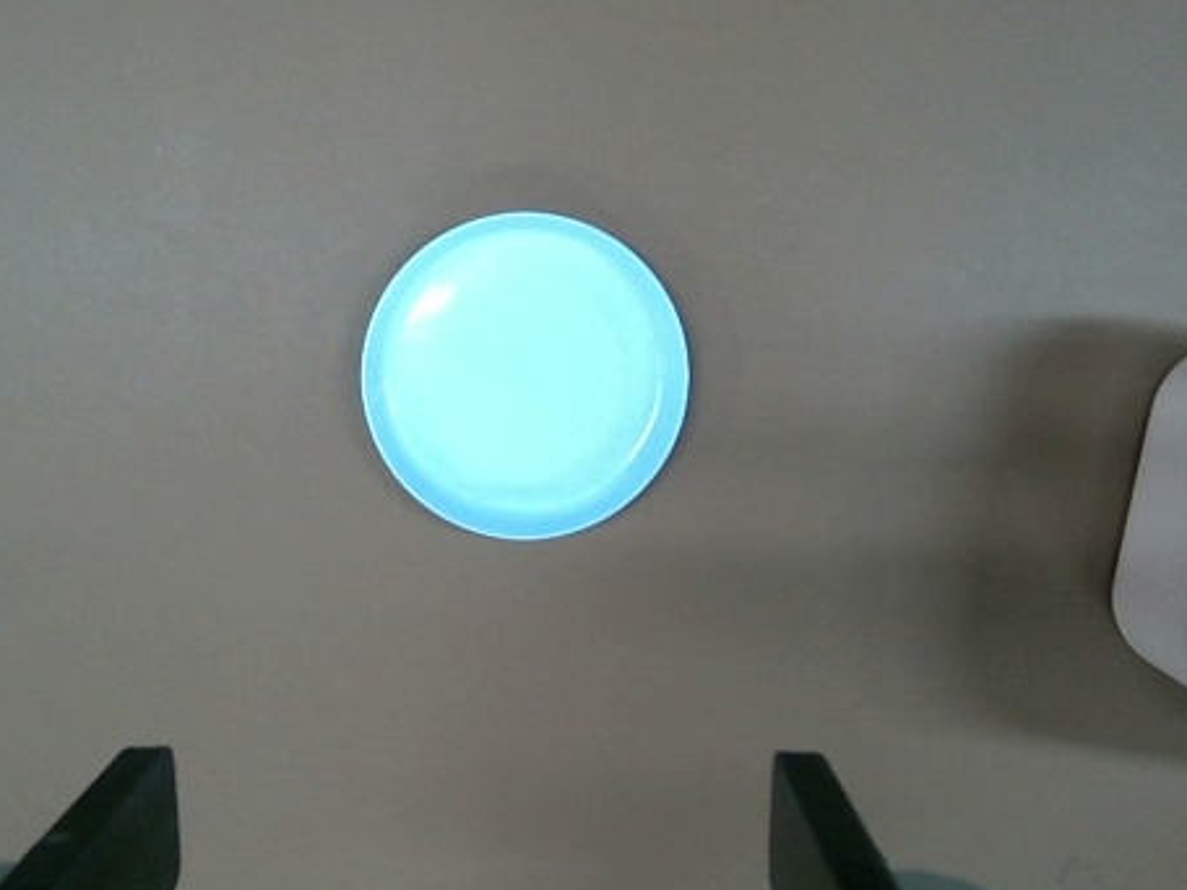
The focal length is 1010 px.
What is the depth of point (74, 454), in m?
0.593
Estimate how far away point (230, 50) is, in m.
0.573
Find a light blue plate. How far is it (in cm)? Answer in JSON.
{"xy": [524, 363], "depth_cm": 58.6}
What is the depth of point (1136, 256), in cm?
58.7
